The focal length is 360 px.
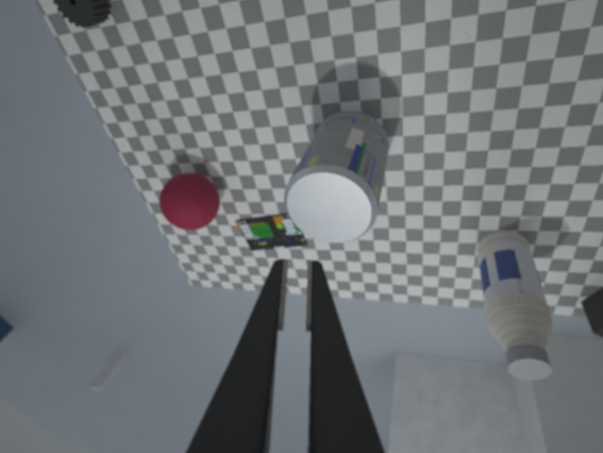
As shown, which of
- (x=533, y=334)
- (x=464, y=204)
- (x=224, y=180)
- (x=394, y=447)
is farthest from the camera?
(x=394, y=447)

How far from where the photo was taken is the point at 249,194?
43.2 centimetres

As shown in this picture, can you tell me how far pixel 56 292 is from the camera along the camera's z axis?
84.84 inches

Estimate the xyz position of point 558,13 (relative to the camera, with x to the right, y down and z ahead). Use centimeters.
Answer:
(18.2, -15.1, 24.8)

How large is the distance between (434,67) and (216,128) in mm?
223

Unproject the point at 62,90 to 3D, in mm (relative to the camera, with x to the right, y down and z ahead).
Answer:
(-792, -450, 1206)

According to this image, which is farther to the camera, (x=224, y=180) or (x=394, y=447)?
(x=394, y=447)

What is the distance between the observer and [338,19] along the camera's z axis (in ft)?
0.95

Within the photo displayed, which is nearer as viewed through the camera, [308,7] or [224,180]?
[308,7]

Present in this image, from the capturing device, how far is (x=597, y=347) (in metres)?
1.23

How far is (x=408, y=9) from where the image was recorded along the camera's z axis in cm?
27.2

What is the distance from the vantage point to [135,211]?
1.49m

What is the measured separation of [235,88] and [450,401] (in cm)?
148.9

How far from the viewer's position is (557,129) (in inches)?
11.63

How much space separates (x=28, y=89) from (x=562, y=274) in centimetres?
157.4

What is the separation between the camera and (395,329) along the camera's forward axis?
1527mm

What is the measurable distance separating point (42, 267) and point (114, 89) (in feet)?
6.75
